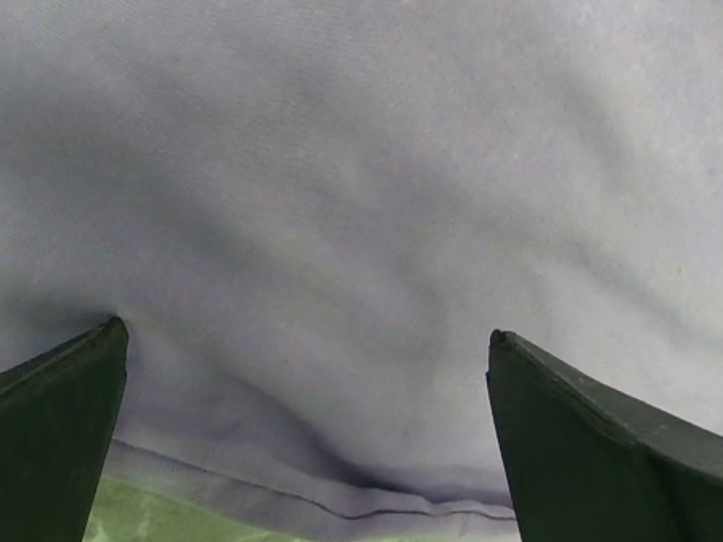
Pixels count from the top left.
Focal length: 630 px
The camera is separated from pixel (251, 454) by 182 millimeters.
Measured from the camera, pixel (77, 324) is 149 millimeters away.
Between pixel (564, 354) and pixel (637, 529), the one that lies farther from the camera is pixel (564, 354).
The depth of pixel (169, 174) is 143 millimeters.
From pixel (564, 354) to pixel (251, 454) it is 106 millimeters.
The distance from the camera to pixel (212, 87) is 139 millimeters.
